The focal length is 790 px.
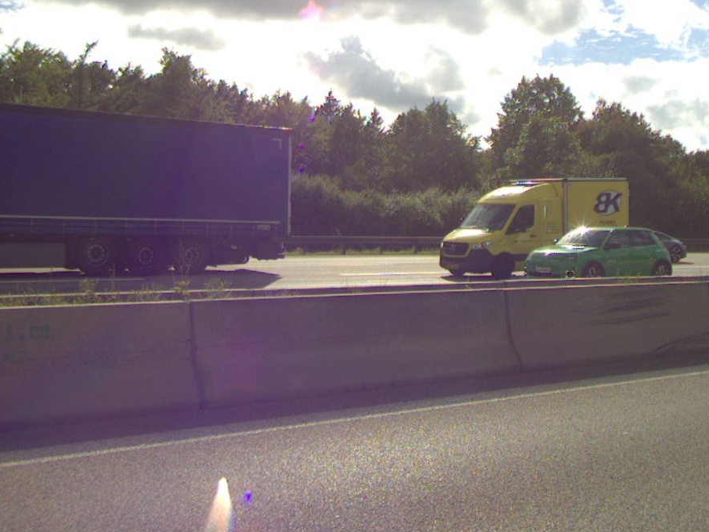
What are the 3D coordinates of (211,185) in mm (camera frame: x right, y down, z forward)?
(-3895, -2080, 21158)

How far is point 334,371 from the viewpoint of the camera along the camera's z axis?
6.95 m

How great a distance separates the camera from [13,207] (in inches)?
713

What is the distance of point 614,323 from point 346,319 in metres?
3.66

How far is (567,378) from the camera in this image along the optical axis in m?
7.63

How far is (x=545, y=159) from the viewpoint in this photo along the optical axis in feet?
173

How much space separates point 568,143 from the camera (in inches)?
2071

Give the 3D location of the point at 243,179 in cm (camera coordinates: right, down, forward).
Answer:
(-309, -231, 2172)

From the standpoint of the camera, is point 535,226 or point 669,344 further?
point 535,226

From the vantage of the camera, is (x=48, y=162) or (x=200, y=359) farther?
(x=48, y=162)

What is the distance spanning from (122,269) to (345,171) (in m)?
46.4

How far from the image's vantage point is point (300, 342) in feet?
22.9

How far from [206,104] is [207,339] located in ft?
179

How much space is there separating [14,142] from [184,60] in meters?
51.3

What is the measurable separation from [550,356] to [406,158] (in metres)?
69.9

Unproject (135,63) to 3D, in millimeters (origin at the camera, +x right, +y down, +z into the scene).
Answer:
(-21011, -18649, 73708)

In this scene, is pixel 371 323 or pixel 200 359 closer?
pixel 200 359

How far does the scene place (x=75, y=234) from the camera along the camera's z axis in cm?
1955

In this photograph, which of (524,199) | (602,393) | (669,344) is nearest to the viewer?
(602,393)

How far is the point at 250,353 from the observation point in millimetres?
6656

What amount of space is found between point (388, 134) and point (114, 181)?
61960mm

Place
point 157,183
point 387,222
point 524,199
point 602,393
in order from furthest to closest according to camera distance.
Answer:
point 387,222
point 524,199
point 157,183
point 602,393

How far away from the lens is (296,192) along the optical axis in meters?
22.7
